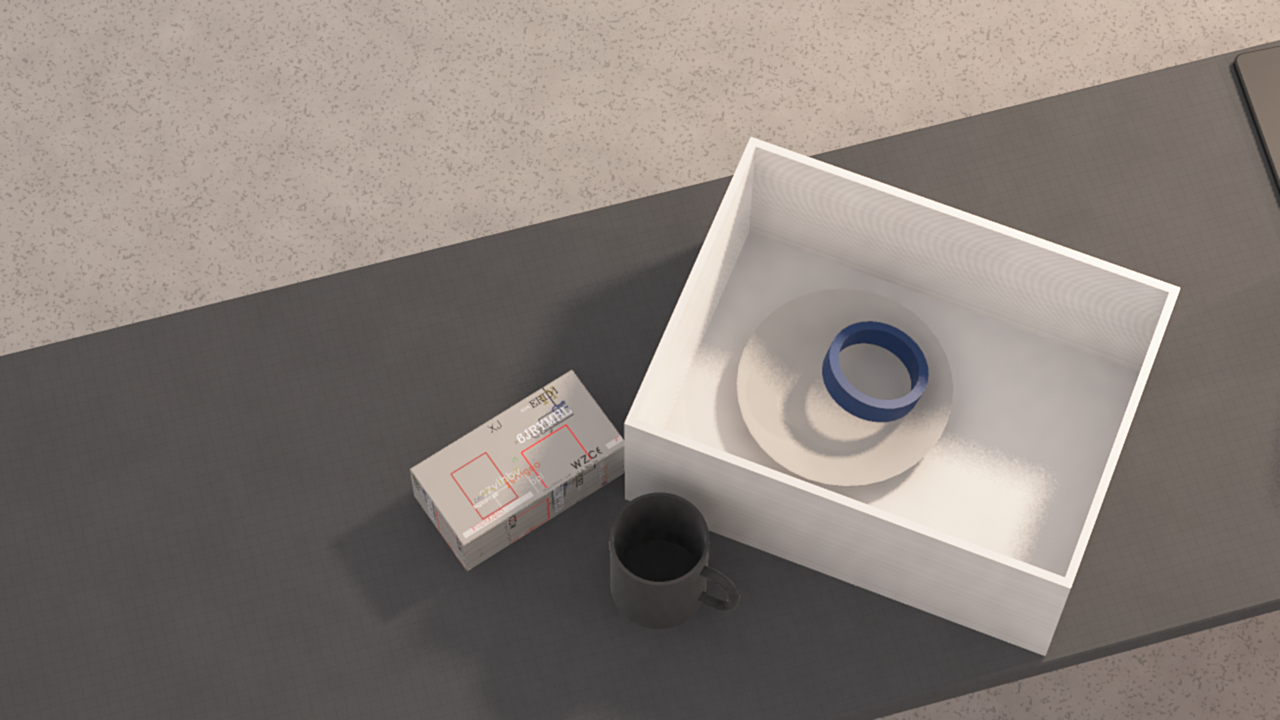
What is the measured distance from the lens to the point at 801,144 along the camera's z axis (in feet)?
12.012

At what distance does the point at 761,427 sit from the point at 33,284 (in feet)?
3.879

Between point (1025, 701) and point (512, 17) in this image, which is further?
point (512, 17)

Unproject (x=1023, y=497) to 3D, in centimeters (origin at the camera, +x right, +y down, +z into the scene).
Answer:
(34.6, 12.4, 273.8)

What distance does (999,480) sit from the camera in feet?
9.004

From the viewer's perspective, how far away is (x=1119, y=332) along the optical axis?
107.84 inches

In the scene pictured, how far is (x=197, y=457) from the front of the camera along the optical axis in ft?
9.039

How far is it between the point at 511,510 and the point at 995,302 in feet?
1.607

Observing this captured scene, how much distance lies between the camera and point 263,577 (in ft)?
8.880

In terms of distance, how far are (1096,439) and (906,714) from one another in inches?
27.13

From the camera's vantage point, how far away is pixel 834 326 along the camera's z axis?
2.799 metres

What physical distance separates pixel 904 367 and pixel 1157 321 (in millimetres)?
238

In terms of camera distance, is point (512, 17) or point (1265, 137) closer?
point (1265, 137)

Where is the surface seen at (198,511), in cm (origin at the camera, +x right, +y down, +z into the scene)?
(-39.7, 13.6, 273.3)

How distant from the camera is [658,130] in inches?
144.45

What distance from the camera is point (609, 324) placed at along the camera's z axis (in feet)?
9.227

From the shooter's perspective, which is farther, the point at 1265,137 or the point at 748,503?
the point at 1265,137
